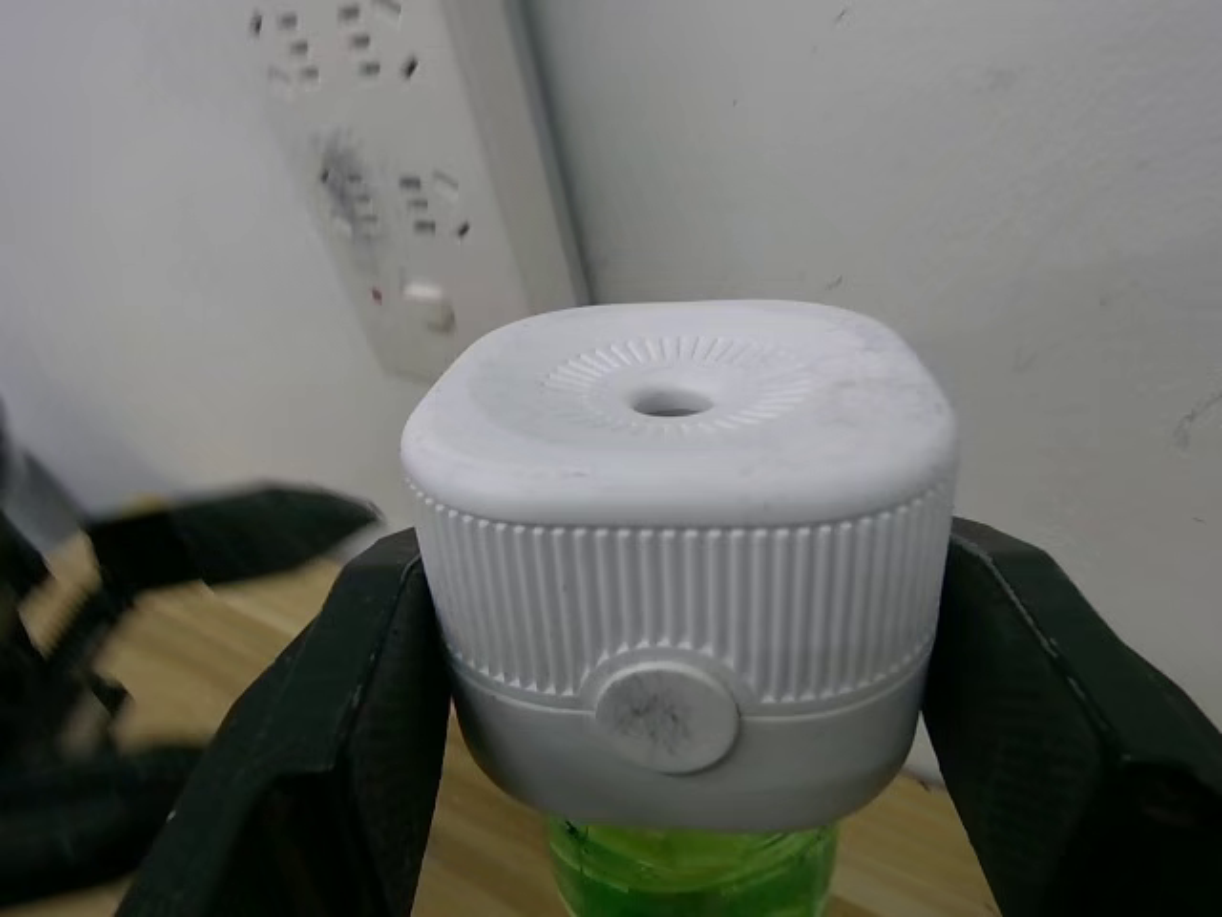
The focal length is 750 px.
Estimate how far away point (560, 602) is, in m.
0.07
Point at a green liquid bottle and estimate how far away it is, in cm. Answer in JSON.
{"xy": [692, 866], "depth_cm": 8.1}
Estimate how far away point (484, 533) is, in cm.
6.6
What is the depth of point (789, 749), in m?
0.07
